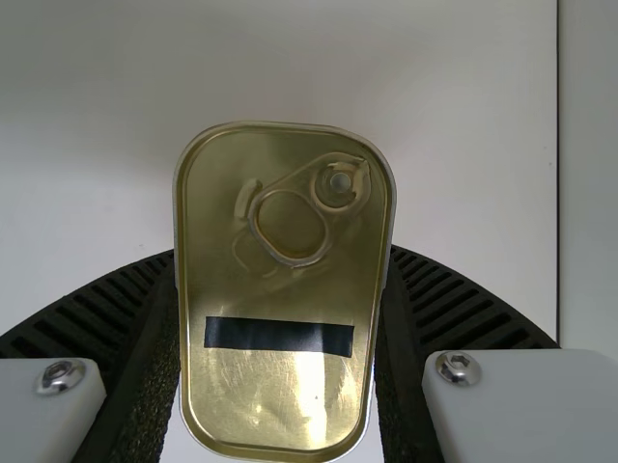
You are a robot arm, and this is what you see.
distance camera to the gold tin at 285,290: 3.8 inches.
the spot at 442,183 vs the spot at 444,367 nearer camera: The spot at 444,367.
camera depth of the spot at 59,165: 6.8 inches.
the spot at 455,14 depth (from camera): 7.1 inches.
